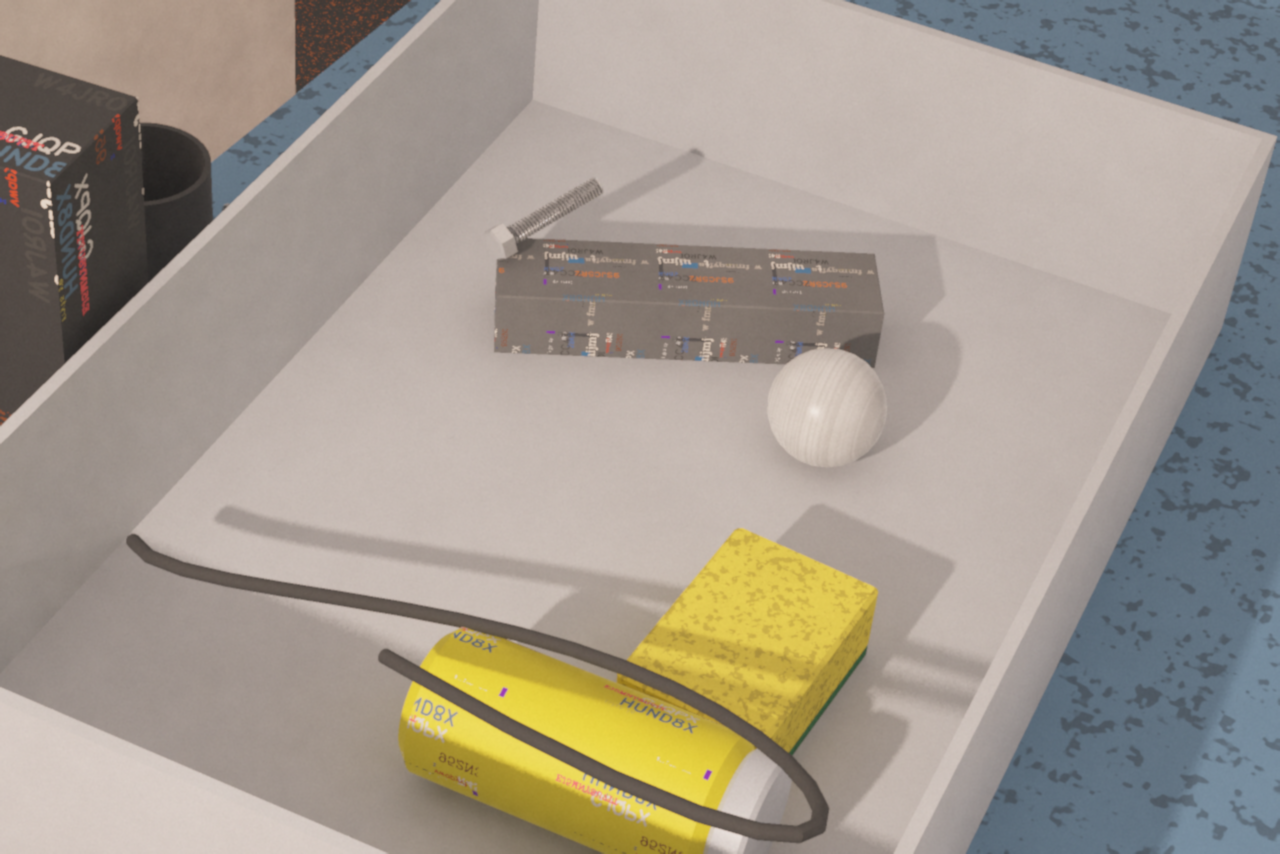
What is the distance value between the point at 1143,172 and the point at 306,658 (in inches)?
19.32

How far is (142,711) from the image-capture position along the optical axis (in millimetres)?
1097

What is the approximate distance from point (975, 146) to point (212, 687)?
494mm

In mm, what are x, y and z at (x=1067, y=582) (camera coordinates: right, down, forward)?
(176, 64, 1087)

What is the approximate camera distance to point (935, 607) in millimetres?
1181

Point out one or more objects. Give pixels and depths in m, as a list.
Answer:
- jar (594,730): 1.026 m

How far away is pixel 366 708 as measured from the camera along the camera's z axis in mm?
1109

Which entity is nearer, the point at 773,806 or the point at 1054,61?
the point at 773,806

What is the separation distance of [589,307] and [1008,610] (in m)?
0.252

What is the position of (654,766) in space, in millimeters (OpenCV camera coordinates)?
(6, 131, 1017)

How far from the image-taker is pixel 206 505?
1.193 m

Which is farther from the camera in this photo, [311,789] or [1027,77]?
[1027,77]

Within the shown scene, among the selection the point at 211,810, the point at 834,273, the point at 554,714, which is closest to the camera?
the point at 211,810

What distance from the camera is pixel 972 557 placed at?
47.55 inches

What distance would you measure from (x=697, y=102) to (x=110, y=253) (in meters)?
0.406

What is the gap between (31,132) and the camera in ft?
3.485

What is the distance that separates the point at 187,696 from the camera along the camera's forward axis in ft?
3.627

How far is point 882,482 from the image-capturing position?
124.2 cm
